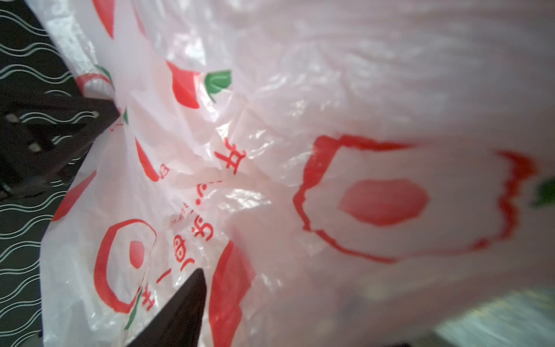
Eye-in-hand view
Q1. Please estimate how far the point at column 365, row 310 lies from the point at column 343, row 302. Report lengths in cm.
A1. 2.6

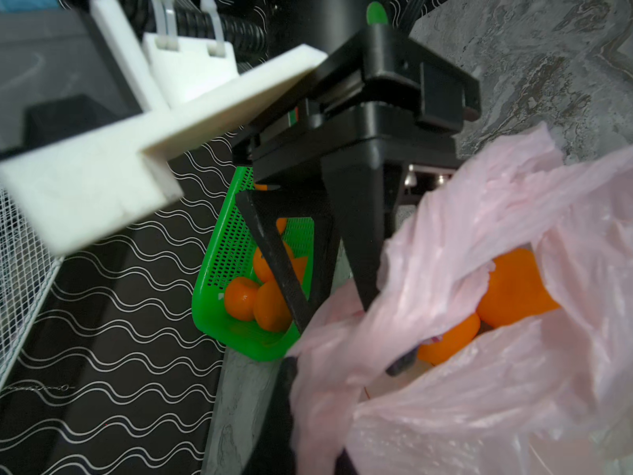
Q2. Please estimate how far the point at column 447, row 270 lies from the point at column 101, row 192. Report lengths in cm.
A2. 8.9

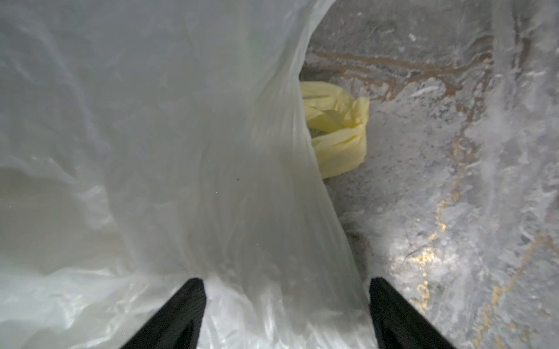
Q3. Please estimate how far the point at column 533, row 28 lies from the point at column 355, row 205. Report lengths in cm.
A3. 9.1

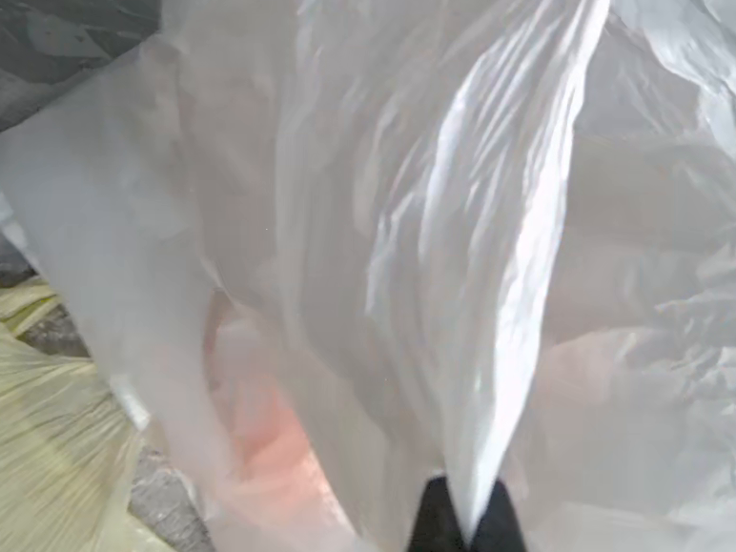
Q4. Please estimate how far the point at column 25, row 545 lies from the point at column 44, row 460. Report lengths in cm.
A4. 2.7

